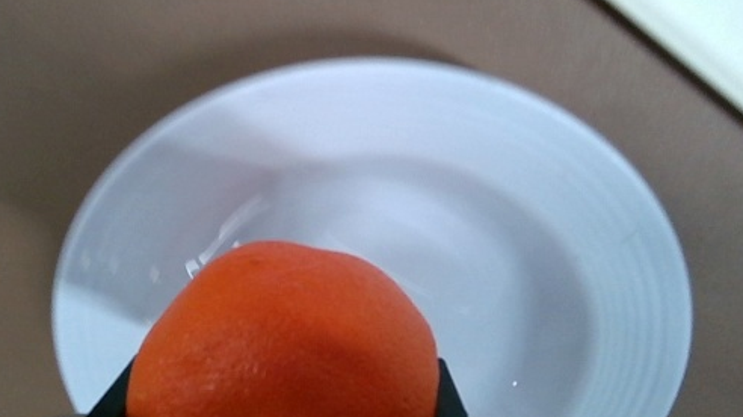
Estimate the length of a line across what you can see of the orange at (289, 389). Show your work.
True size ~ 6.6 cm
Edge pixels: (129, 389), (437, 389)
Apparent size = 437 - 129 = 308 px
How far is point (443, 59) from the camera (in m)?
0.191
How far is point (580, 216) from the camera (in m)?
0.190
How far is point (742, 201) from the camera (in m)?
0.206
